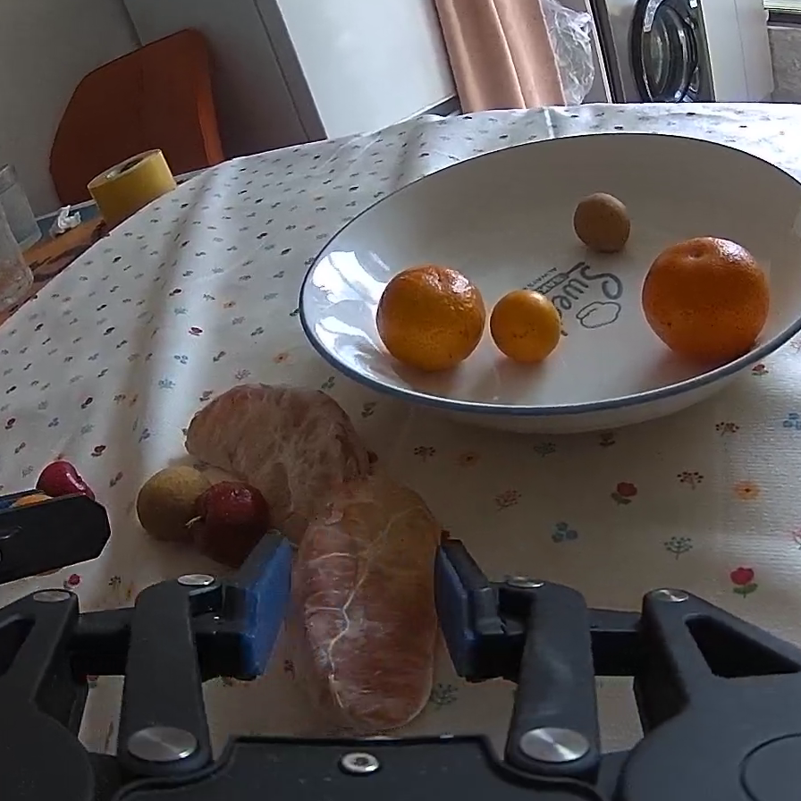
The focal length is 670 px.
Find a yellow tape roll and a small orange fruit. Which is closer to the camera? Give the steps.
Yellow tape roll: pixel (130, 181), depth ~ 57.4 cm
Small orange fruit: pixel (526, 324), depth ~ 22.3 cm
Compare the depths: 22.3 < 57.4
Answer: small orange fruit
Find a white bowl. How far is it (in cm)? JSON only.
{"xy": [473, 204], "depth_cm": 31.4}
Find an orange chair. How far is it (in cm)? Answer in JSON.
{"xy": [144, 106], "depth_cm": 114.9}
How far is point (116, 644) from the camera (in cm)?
8.5
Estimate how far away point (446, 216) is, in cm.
31.2
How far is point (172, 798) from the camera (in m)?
0.049
